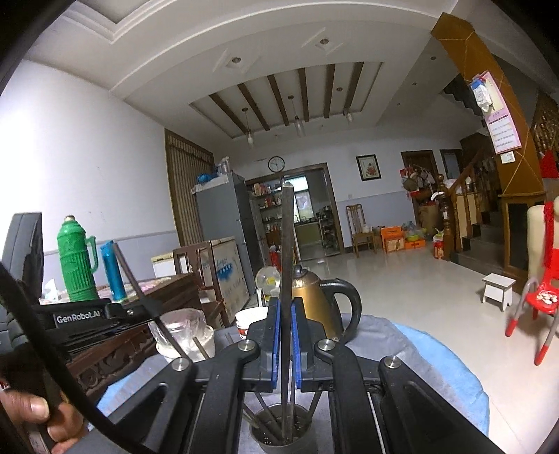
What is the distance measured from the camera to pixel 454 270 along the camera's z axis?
6.612ft

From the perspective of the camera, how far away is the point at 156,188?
2125 millimetres

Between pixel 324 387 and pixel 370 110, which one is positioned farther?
pixel 370 110

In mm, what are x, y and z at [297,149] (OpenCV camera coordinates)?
(332, -2138, 4424)

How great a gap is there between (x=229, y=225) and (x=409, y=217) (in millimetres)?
3891

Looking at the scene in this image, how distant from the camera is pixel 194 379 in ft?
0.212

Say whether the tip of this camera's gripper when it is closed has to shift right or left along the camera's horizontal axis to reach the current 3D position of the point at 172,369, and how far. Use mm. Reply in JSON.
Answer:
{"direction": "left", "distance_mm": 43}

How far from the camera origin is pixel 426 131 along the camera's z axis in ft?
12.674

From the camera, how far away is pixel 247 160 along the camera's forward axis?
4586mm

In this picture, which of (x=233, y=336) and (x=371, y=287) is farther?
(x=371, y=287)

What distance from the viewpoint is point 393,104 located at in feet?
10.754

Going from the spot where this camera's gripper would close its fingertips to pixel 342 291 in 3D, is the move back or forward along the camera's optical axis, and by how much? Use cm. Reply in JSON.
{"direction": "forward", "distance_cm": 34.5}

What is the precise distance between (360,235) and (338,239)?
54.1 centimetres

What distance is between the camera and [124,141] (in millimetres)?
1561

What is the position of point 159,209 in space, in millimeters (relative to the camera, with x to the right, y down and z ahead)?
(-1419, -428, 2166)

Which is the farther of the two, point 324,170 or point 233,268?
point 324,170

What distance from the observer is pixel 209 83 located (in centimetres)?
183.6

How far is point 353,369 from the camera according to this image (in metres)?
0.065

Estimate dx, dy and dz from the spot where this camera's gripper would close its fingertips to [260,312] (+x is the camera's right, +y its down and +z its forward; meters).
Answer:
(-0.066, 0.152, 0.468)

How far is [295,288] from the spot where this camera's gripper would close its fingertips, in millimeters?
352

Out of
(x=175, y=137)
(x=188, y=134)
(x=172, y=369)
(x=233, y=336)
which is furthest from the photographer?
(x=188, y=134)

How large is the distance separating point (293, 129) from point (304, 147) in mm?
593

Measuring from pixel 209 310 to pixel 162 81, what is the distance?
2314 mm

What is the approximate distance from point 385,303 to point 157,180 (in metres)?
2.829

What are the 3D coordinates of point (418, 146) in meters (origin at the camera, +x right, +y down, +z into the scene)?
(3.239, -2.382, 3.984)

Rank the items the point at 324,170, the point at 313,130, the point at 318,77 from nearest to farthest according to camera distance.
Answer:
the point at 318,77 < the point at 313,130 < the point at 324,170

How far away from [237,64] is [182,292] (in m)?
2.248
